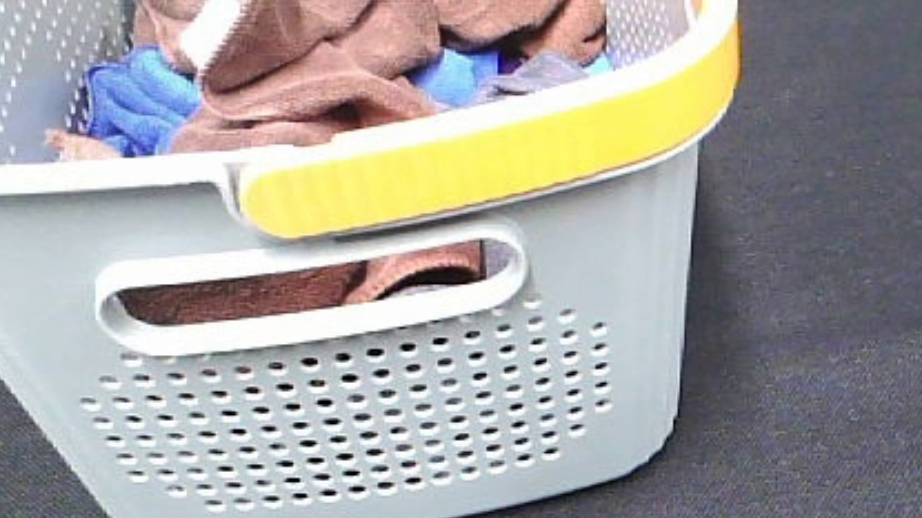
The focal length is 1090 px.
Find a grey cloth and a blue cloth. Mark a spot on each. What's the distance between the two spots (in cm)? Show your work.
Grey cloth: pixel (549, 67), depth ≈ 51.7 cm
Blue cloth: pixel (141, 98), depth ≈ 48.1 cm
Offset in the image plane ≈ 17.9 cm
Depth offset = 51.7 - 48.1 = 3.6 cm
Straight-line distance = sqrt(offset in the image plane^2 + depth offset^2) = sqrt(17.9^2 + 3.6^2) = 18.3 cm
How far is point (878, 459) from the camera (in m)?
0.435
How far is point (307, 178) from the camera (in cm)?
27.4
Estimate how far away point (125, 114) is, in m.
0.484
